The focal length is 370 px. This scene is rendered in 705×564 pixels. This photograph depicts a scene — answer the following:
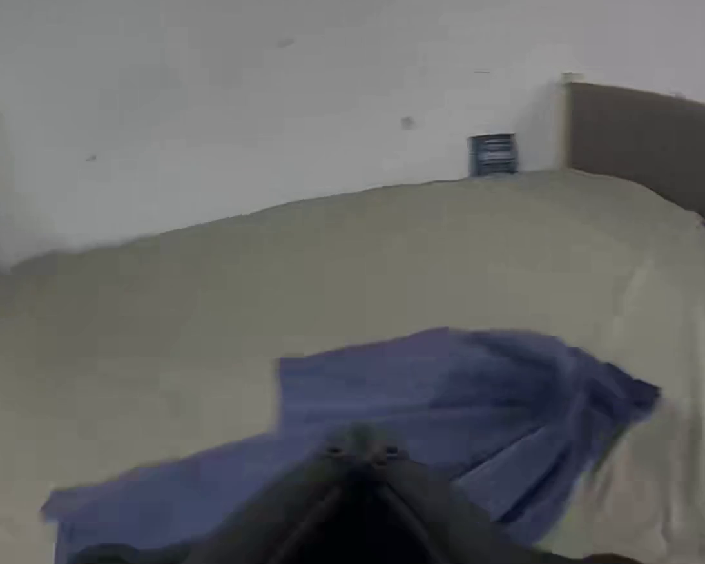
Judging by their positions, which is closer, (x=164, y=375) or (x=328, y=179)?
(x=164, y=375)

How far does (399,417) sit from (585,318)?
0.29 m

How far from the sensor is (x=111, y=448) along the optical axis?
1.057ft

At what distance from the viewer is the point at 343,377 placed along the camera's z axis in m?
0.40

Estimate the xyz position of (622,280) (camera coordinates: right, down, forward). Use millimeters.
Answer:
(431, 0, 481)

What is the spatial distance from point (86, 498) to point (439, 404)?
380 millimetres

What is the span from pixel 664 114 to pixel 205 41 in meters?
1.22

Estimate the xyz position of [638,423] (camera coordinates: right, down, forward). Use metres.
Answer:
(0.286, 0.145, 0.276)

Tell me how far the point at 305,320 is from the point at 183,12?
91.2 centimetres

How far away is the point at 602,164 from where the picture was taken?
2.871 feet

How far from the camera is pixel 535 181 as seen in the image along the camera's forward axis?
0.92 m

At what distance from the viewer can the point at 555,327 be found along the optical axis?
1.399ft

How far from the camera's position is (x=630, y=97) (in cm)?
70.7

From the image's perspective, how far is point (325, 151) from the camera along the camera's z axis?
104.4cm

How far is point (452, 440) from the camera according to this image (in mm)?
310

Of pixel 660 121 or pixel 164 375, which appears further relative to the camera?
pixel 660 121

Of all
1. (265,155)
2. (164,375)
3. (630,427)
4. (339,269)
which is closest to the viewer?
(630,427)

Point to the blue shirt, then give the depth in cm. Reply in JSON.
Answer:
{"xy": [450, 416], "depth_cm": 33.3}
